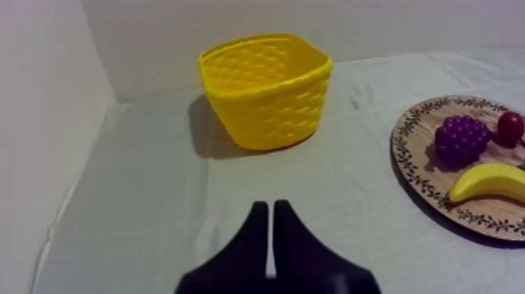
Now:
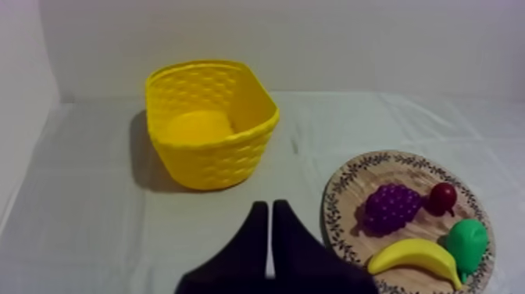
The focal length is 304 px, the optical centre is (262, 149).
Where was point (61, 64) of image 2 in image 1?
[113, 67]
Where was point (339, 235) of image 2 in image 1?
[413, 172]
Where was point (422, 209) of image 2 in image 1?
[492, 142]
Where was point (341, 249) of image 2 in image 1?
[418, 184]
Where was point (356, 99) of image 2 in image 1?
[407, 60]
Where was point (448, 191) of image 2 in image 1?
[514, 119]
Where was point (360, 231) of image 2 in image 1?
[434, 168]
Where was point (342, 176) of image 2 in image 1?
[406, 121]
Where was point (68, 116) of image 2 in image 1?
[125, 113]
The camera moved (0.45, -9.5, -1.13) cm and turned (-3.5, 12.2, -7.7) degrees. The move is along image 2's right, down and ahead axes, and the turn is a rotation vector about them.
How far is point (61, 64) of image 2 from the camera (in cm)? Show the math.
In image 1: (113, 67)
Lens distortion: too large to triangulate
Estimated depth: about 55.3 cm
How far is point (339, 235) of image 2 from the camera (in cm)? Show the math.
In image 1: (413, 172)
Lens distortion: too large to triangulate
Estimated depth: about 41.1 cm
